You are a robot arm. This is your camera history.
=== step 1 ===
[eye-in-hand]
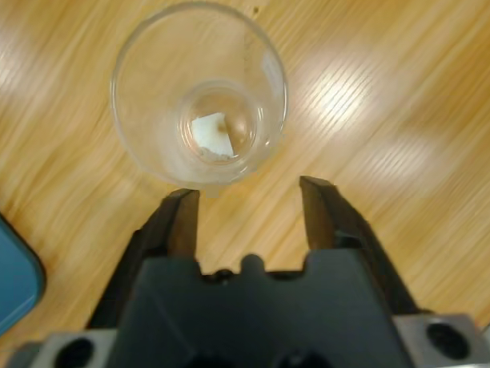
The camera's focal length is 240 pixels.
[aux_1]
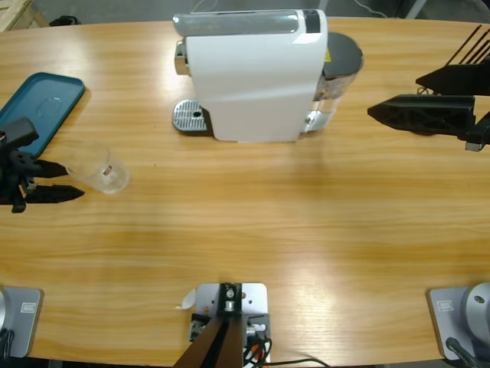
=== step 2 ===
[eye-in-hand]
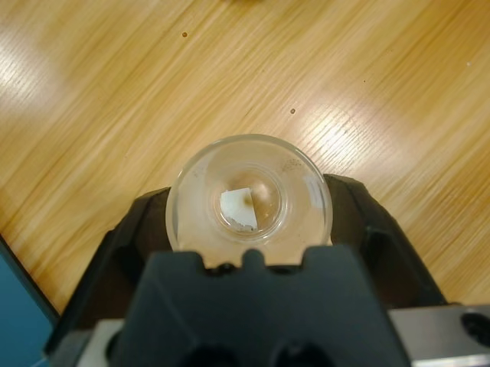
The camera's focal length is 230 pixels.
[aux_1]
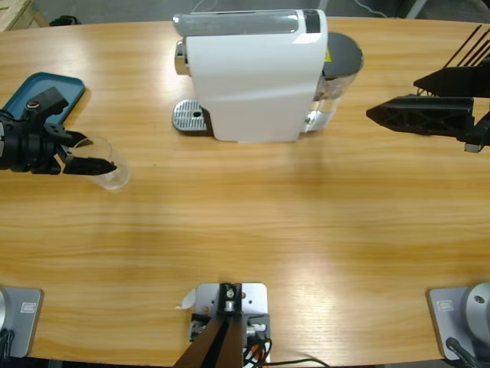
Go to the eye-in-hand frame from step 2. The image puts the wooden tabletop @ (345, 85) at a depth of 17.3 centimeters.
